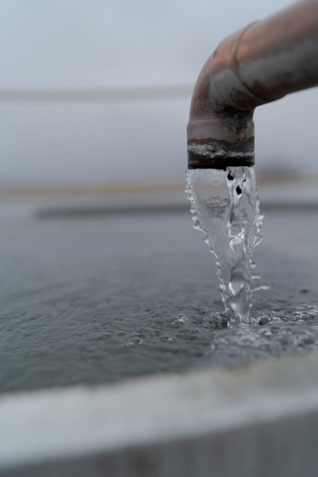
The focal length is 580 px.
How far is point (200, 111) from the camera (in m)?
0.262
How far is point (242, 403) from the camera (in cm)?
17.7
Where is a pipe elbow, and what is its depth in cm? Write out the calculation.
Pixel: (221, 112)
Opposite edges: (218, 167), (226, 38)
Span in pixels = sqrt((226 - 218)^2 + (167 - 38)^2) = 129 px
True span: about 5.8 cm
Depth = focal length * true span / span in pixels = 580 * 5.8 / 129 = 26.1 cm
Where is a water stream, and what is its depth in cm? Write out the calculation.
Pixel: (229, 231)
Opposite edges: (217, 170), (246, 321)
Span in pixels = sqrt((246 - 217)^2 + (321 - 170)^2) = 154 px
True span: about 7.8 cm
Depth = focal length * true span / span in pixels = 580 * 7.8 / 154 = 29.4 cm
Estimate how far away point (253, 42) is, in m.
0.221
